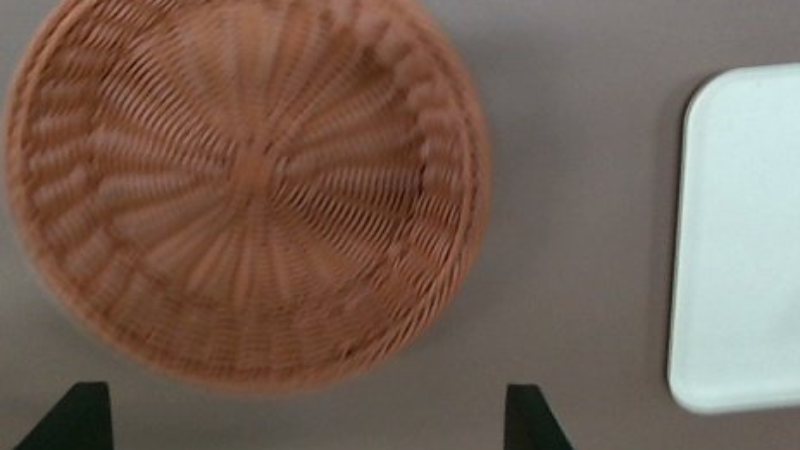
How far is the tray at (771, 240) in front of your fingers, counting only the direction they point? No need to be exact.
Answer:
Approx. 31 cm.
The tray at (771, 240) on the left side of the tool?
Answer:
No.
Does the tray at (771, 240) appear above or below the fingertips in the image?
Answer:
Above.
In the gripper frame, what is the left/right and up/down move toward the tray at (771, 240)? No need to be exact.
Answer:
31 cm right, 4 cm down.
